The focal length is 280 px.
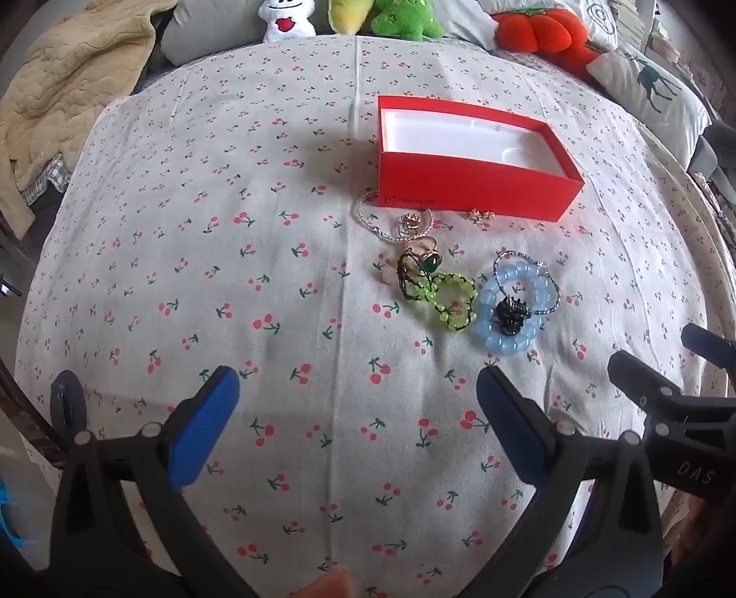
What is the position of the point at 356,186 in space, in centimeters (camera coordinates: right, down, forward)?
(0.1, -8.8, 23.1)

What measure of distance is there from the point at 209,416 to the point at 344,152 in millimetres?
243

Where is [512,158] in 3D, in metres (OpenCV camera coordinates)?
(0.141, -0.119, 0.207)

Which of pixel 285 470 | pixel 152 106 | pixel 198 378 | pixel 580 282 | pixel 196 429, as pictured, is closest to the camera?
pixel 196 429

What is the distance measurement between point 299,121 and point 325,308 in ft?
0.725

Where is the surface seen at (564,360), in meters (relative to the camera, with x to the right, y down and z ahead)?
(0.146, 0.050, 0.155)

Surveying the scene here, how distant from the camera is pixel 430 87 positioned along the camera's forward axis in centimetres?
30.3

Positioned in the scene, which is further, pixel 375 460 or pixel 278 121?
pixel 278 121

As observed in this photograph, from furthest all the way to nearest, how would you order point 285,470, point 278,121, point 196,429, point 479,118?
point 278,121, point 479,118, point 285,470, point 196,429

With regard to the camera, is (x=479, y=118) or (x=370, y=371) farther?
(x=479, y=118)

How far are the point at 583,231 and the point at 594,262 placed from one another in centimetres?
3.8

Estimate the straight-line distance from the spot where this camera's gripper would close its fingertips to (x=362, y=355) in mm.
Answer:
34

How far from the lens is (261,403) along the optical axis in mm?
148

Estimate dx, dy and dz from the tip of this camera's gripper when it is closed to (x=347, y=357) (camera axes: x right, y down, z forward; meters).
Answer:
(-0.004, 0.005, 0.032)

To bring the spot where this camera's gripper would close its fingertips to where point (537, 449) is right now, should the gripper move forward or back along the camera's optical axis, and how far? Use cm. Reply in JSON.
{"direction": "back", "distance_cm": 7.4}

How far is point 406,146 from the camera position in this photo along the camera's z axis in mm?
208

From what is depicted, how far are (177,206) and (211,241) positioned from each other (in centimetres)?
7.1

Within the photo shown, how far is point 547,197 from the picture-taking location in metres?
0.189

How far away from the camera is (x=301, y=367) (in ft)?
0.524

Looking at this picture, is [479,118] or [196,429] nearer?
[196,429]

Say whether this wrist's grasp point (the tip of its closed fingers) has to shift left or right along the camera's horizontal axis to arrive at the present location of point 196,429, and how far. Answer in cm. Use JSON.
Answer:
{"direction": "left", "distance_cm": 4.8}

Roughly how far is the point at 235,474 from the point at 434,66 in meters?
0.507

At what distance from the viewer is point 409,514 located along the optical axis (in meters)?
0.113

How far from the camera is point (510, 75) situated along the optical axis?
0.322 m

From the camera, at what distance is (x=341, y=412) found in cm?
14.5

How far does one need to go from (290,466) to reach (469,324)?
5.48 inches

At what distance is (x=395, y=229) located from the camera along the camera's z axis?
211mm
